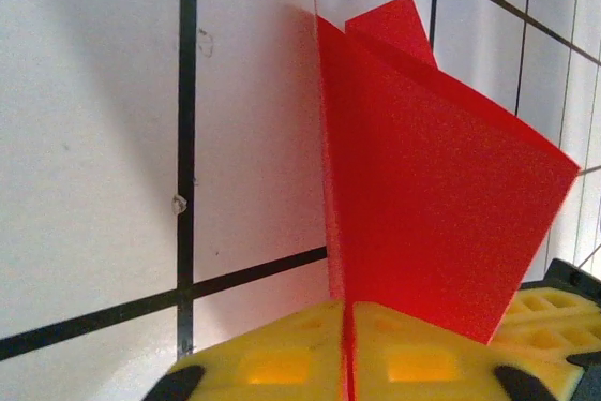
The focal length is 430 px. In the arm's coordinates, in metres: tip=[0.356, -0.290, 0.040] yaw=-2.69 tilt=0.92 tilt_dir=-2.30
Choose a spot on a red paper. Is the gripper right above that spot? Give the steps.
Red paper: at (446, 191)
Spot straight below the gripper: (260, 284)
Error right in the image ~ 0.028 m
Error up in the image ~ 0.025 m
Image right, in the arm's axes = (cos(yaw), sin(yaw)) = (cos(-2.69), sin(-2.69)) = (-0.900, -0.436)
Image up, in the arm's axes = (-sin(yaw), cos(yaw)) = (0.436, -0.900)
Move = error right * image right + error up * image up = 0.028 * (-0.900, -0.436) + 0.025 * (0.436, -0.900) = (-0.014, -0.035) m
Goal = tip + move = (0.356, -0.290) + (-0.014, -0.035) = (0.342, -0.325) m
Length of the move = sqrt((-0.014)**2 + (-0.035)**2) = 0.038 m
Lined up (within 0.02 m)? 0.038 >= 0.02, so no
